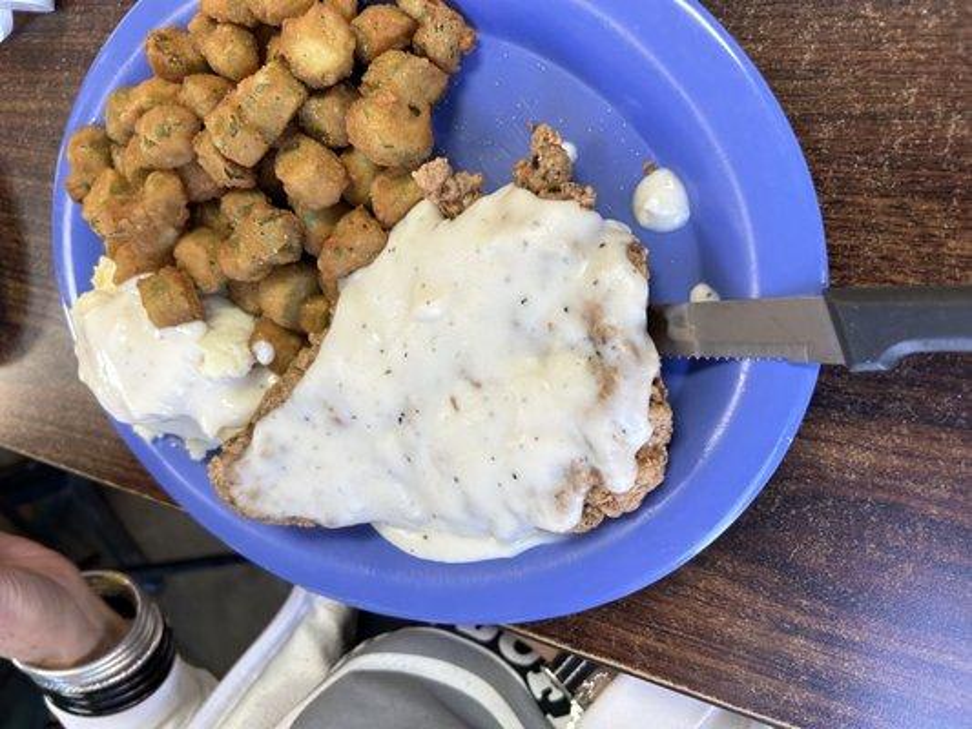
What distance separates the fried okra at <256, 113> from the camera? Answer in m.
0.505 m
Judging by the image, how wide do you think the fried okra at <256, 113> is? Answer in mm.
21 mm
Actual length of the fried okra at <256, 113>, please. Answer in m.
0.034 m
